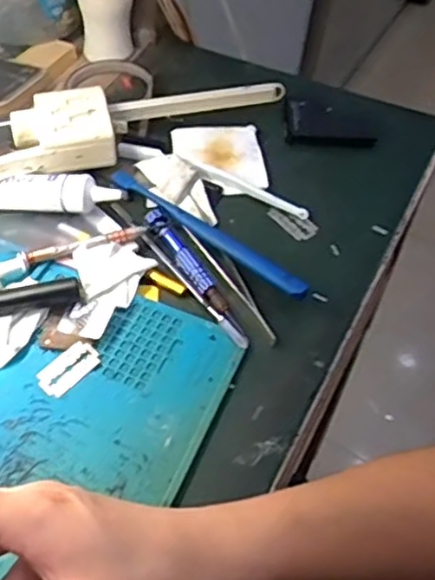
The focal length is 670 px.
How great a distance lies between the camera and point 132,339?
0.460 meters

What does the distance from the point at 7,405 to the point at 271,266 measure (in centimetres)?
20.6

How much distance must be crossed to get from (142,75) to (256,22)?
2.781 feet

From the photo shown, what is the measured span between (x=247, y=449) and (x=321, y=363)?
3.25 inches

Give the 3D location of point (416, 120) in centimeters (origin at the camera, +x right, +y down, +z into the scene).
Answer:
(18.2, -15.6, 63.8)

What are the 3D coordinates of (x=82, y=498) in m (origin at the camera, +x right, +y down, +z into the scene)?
(-0.060, 0.093, 0.297)

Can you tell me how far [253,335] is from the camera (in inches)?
18.41

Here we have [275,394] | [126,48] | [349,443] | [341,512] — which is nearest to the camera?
[341,512]

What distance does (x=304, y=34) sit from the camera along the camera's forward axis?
4.554ft

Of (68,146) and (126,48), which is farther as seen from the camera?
(126,48)

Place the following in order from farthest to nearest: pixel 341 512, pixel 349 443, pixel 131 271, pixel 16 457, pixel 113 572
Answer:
pixel 349 443 > pixel 131 271 > pixel 16 457 > pixel 341 512 > pixel 113 572

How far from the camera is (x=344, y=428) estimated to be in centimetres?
130.1

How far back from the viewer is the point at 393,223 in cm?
55.1

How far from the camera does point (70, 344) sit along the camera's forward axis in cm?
45.0

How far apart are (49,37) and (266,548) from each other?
564mm

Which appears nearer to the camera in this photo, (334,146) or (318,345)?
(318,345)

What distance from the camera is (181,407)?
0.427 m

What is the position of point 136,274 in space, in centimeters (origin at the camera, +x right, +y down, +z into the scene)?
(-5.9, -1.1, 48.5)

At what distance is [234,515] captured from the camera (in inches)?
12.61

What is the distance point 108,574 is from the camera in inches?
10.78

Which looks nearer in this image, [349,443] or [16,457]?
[16,457]

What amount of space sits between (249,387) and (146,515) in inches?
6.07

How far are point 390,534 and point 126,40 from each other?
21.28 inches
